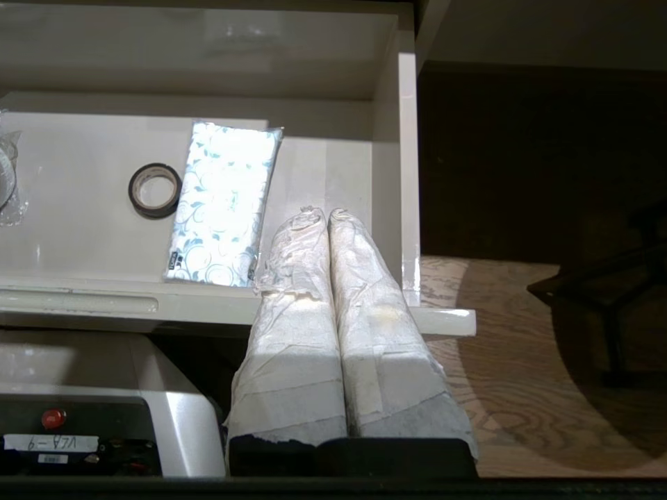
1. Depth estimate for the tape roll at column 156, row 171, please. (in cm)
Approximately 54.9cm
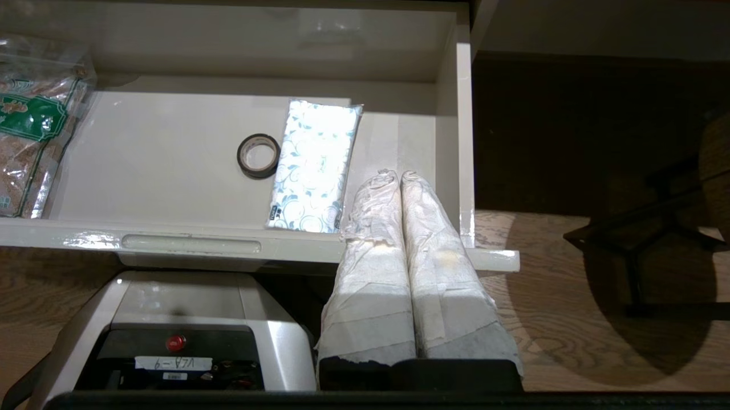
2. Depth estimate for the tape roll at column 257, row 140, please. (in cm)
Approximately 55.2cm
